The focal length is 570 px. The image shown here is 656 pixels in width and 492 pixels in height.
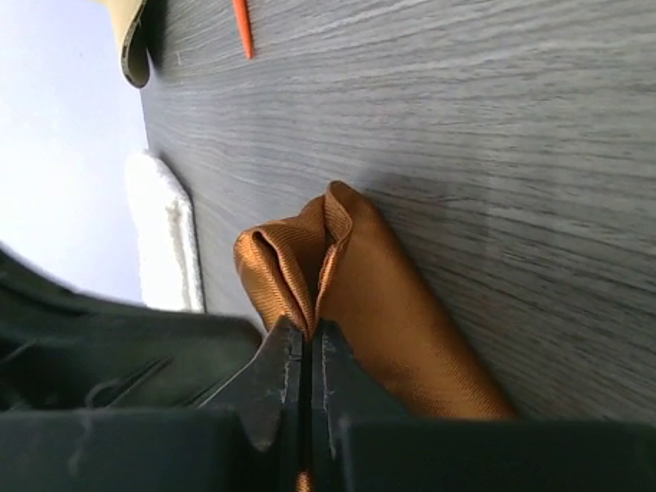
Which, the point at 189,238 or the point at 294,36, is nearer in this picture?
the point at 294,36

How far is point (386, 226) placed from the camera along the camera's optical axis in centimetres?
18.0

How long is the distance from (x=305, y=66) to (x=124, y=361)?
0.440 ft

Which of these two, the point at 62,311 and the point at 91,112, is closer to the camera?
the point at 62,311

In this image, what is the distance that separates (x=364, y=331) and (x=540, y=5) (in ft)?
0.302

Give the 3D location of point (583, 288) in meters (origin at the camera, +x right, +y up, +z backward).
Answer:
(0.053, -0.009, -0.117)

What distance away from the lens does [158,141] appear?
0.579 metres

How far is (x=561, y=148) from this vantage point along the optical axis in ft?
0.380

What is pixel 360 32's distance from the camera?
18.0cm

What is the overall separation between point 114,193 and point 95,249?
0.257 ft

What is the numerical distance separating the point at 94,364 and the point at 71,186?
0.552 metres

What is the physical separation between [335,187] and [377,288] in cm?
4.1

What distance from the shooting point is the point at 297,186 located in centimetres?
25.3

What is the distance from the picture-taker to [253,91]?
0.283 meters

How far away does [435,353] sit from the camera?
0.501 feet

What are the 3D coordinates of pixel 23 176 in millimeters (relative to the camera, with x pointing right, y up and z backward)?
(-367, 84, -674)

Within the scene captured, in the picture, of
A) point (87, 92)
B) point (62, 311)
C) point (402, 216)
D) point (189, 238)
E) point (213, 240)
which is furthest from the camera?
point (87, 92)

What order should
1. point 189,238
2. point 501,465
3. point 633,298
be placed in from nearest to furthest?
point 501,465 → point 633,298 → point 189,238

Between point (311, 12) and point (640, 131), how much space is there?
0.142 meters

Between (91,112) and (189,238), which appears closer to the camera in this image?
(189,238)

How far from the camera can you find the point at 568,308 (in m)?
0.121

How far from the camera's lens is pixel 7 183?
2.193ft

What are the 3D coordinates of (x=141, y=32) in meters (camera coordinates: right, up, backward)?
(-0.163, 0.186, -0.494)
